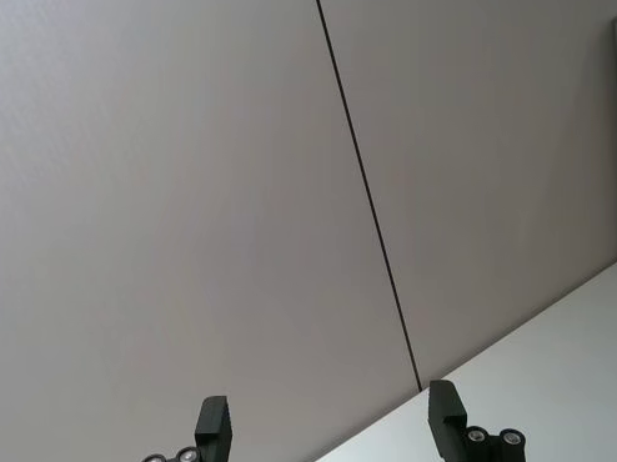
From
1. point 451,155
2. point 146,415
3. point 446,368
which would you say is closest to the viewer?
point 146,415

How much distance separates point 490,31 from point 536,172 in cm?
19.1

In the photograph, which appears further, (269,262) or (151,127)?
(269,262)

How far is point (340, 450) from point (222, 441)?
1.352ft

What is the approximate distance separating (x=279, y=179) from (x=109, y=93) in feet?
0.548

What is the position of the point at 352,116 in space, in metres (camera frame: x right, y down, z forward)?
(0.046, -0.118, 0.511)

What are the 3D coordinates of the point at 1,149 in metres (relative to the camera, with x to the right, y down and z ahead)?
(-0.231, -0.062, 0.372)

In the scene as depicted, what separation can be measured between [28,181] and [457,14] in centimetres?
46.9

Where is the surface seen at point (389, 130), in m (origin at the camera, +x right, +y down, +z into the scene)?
(0.087, -0.109, 0.533)

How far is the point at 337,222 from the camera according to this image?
0.517m

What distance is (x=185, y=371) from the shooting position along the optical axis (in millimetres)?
457

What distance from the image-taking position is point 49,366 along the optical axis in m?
0.402

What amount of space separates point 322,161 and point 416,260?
0.552 feet

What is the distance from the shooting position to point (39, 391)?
400 millimetres

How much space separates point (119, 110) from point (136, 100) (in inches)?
0.66

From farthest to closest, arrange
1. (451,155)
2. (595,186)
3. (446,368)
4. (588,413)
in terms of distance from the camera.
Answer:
1. (595,186)
2. (446,368)
3. (451,155)
4. (588,413)

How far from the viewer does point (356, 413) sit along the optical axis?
557 millimetres

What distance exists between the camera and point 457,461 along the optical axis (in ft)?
0.478

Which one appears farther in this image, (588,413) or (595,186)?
(595,186)

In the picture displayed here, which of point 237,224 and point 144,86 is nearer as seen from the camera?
point 144,86

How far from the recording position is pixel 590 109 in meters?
0.675

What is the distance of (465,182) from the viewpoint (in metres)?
0.591

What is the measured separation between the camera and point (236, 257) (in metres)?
0.469
